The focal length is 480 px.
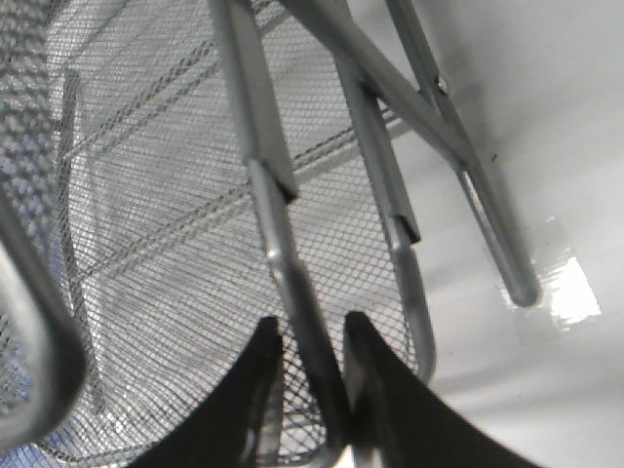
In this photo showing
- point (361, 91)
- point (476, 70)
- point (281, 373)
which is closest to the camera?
point (281, 373)

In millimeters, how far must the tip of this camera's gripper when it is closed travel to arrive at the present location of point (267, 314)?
147

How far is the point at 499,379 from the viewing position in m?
0.186

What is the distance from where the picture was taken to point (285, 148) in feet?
0.309

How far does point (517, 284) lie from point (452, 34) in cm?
11.2

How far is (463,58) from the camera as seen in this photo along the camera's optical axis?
0.688ft

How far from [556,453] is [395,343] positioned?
0.070 m

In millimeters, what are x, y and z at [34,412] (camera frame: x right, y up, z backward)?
(-38, -26, -67)

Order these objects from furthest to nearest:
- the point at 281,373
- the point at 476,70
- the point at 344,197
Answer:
the point at 344,197
the point at 476,70
the point at 281,373

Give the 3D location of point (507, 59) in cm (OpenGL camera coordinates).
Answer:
(8.2, 6.7, -19.9)

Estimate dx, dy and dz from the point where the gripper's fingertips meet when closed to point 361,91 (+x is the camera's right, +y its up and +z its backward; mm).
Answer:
(13, 72, -31)

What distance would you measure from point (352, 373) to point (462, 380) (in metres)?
0.116

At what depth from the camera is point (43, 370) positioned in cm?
6.1

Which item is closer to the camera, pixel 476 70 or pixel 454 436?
pixel 454 436

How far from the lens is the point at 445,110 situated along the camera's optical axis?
193 millimetres

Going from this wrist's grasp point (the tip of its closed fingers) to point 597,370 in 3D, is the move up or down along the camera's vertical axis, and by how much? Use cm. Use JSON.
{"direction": "down", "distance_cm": 2.0}

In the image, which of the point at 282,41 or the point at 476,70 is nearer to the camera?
the point at 476,70

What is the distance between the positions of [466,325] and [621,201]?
7.2 centimetres

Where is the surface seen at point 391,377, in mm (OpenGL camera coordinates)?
(14, -27, -83)

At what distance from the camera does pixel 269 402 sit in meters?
0.082

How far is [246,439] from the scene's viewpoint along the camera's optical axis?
67mm

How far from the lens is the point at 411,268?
0.456 feet

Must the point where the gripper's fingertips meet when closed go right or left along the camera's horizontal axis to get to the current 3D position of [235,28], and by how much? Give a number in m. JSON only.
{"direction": "left", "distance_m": 0.018}

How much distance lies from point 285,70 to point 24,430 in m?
0.225

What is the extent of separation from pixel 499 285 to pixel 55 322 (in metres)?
0.167

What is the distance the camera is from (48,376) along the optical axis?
0.203 ft
